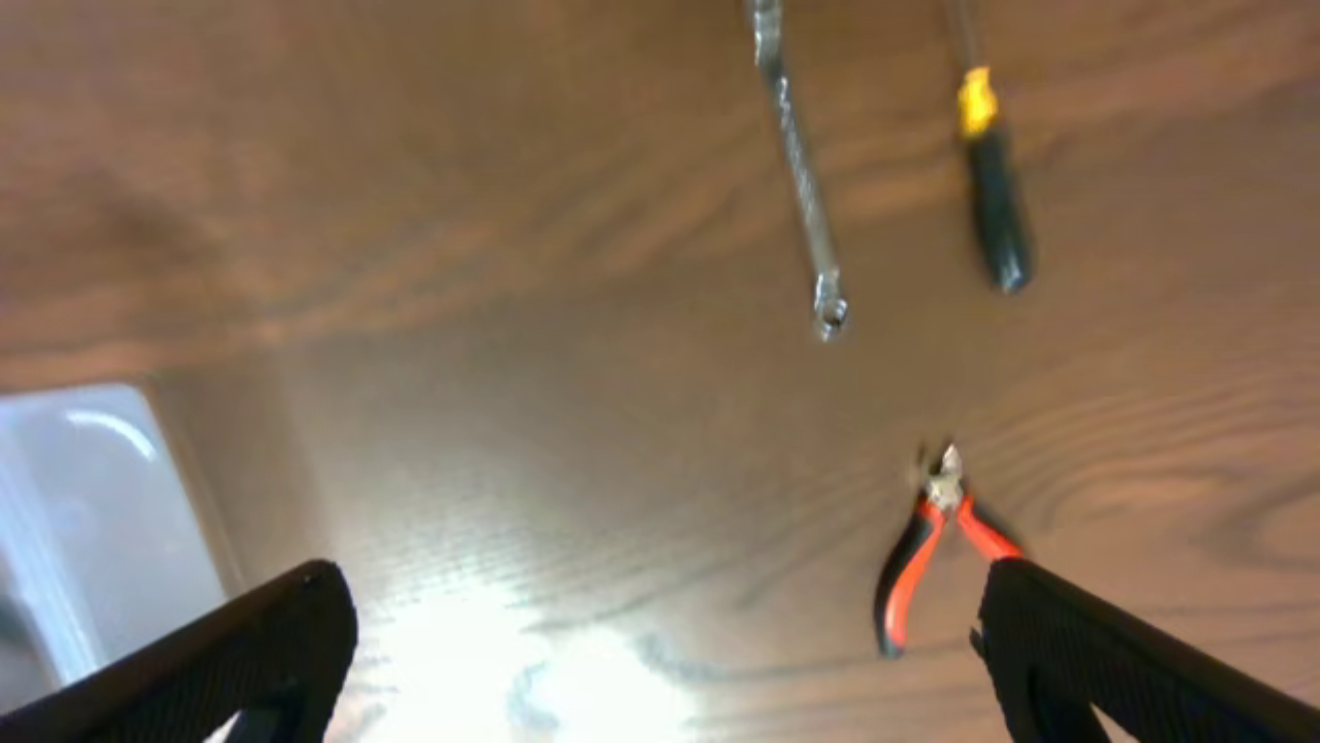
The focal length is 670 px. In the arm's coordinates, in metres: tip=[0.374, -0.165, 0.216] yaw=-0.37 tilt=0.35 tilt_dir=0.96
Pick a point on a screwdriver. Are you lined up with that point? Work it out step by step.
Screwdriver: at (997, 205)
Where the gripper would land: (614, 400)
Gap right in the image ≈ 0.176 m
Gap up in the image ≈ 0.093 m
Image right, in the arm's axes = (cos(yaw), sin(yaw)) = (cos(-0.37), sin(-0.37)) = (0.932, -0.362)
Image up, in the arm's axes = (-sin(yaw), cos(yaw)) = (0.362, 0.932)
Move = gap right * image right + gap up * image up = 0.176 * (0.932, -0.362) + 0.093 * (0.362, 0.932) = (0.198, 0.023) m
New position = tip + move = (0.374, -0.165) + (0.198, 0.023) = (0.572, -0.142) m
Length of the move = sqrt(0.198^2 + 0.023^2) = 0.199 m
Lined up (within 0.02 m)? 0.199 >= 0.02, so no
